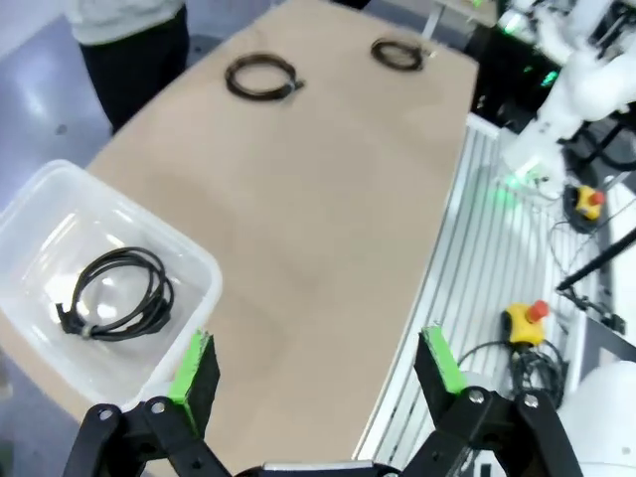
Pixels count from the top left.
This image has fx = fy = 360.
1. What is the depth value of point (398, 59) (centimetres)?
83 cm.
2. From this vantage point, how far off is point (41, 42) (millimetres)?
2004 mm.
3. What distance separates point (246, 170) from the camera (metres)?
0.59 m.
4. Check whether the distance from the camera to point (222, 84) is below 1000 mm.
Yes.
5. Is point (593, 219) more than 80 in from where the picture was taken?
No.
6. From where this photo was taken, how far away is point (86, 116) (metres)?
1.71 m.
